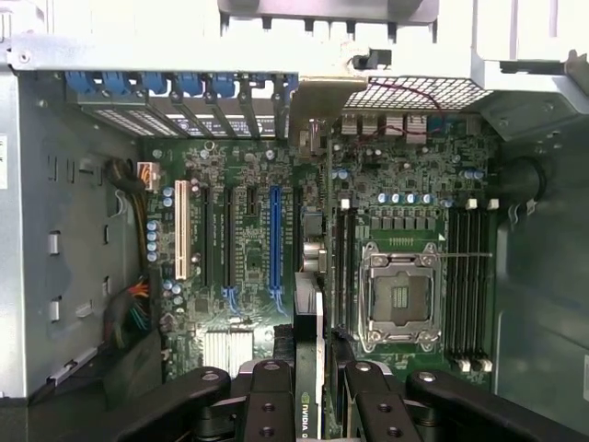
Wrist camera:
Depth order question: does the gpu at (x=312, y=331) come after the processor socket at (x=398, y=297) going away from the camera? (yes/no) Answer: no
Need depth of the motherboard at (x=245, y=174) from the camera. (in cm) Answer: The camera is 32.5 cm from the motherboard at (x=245, y=174).
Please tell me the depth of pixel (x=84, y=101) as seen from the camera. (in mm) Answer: About 212 mm from the camera.
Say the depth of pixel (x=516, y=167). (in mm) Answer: It's 306 mm away.
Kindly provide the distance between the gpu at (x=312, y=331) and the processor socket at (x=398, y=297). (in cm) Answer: About 22.6 cm, straight-line.
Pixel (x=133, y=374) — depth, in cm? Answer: It's about 25.5 cm away.
